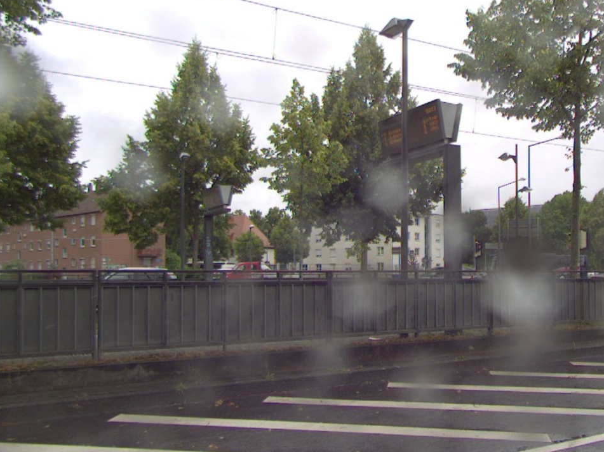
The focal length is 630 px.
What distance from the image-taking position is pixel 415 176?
1469 inches

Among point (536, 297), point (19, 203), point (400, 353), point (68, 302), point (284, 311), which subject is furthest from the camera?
point (19, 203)

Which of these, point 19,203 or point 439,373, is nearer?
point 439,373

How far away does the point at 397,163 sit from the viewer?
9.02 meters

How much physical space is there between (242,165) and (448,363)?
26.7 metres

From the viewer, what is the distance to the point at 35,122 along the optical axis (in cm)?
2616

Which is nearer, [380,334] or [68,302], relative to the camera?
[68,302]

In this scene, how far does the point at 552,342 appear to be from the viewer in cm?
944

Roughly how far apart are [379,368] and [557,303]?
397 centimetres

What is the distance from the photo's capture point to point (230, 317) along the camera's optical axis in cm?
760

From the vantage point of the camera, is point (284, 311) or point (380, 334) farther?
point (380, 334)

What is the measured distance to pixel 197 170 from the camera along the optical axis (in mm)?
30210

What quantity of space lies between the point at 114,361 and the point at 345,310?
2958 millimetres

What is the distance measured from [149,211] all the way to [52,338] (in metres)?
25.4

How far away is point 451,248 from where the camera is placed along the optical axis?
9268mm

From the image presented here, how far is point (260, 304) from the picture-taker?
7787 mm

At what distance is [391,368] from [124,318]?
3.26 meters

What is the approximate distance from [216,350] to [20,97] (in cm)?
2200

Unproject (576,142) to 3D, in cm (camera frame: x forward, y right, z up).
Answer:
(1111, 504, 148)

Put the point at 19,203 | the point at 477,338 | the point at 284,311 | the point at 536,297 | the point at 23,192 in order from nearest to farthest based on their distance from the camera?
the point at 284,311 → the point at 477,338 → the point at 536,297 → the point at 23,192 → the point at 19,203

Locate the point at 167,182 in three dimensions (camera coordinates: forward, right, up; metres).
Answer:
(29.47, -6.06, 1.87)

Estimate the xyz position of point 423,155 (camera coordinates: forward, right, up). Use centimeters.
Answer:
(1002, 197, 109)

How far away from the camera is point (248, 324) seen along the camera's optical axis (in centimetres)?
773
